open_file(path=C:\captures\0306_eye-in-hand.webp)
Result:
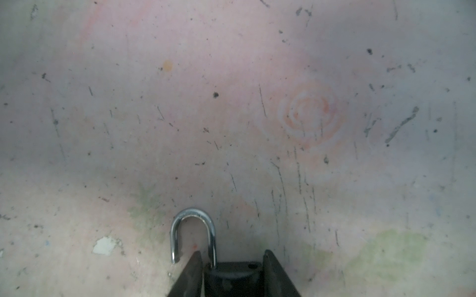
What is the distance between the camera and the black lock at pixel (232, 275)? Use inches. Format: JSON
{"answer_in": 3.3}
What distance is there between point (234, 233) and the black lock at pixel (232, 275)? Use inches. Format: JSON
{"answer_in": 0.8}
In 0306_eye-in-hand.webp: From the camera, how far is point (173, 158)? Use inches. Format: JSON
{"answer_in": 3.8}
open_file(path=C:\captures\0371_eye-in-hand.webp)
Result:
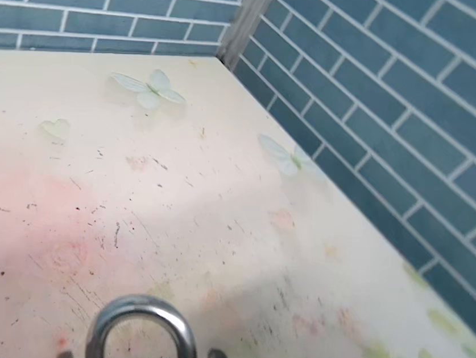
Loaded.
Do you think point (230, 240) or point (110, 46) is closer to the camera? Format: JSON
{"answer": "point (230, 240)"}
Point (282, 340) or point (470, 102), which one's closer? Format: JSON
{"answer": "point (282, 340)"}
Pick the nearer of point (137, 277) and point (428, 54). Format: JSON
{"answer": "point (137, 277)"}
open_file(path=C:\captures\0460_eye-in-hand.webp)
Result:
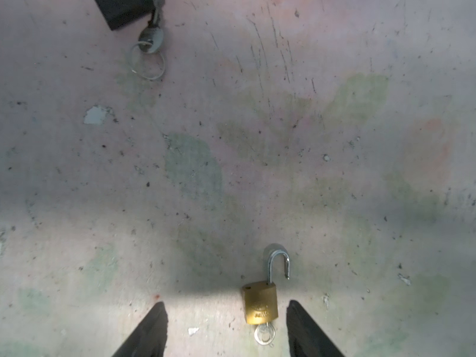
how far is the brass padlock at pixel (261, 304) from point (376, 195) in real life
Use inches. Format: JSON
{"answer_in": 4.1}
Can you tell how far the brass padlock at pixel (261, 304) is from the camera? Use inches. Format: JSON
{"answer_in": 4.7}
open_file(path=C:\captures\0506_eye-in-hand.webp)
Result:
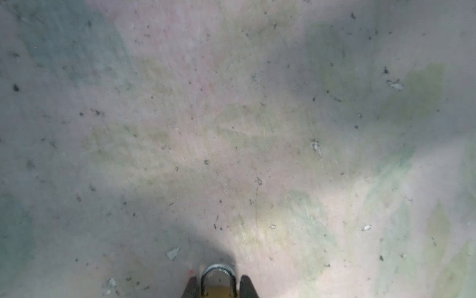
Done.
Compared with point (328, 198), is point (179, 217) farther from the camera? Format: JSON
{"answer": false}
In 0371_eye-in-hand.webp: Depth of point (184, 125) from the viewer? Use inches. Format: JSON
{"answer_in": 21.2}
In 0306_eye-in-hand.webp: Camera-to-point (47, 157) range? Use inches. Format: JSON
{"answer_in": 3.8}
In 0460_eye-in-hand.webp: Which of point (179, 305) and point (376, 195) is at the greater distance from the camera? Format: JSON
{"answer": "point (376, 195)"}
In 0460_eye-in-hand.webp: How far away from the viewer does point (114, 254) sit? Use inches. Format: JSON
{"answer_in": 4.5}
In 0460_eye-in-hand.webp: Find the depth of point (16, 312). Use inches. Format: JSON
{"answer_in": 4.1}
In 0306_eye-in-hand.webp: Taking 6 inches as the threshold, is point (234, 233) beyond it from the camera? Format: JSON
{"answer": false}
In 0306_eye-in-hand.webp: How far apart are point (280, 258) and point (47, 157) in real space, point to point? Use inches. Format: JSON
{"answer_in": 5.8}
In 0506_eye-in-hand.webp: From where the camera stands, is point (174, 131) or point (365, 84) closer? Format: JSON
{"answer": "point (174, 131)"}
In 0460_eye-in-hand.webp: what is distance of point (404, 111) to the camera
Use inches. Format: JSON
{"answer_in": 5.9}
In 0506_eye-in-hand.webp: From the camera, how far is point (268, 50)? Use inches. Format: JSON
{"answer_in": 4.0}
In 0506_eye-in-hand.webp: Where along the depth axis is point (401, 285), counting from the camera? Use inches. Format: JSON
{"answer_in": 5.0}
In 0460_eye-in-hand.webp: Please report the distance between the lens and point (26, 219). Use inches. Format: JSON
{"answer_in": 4.2}
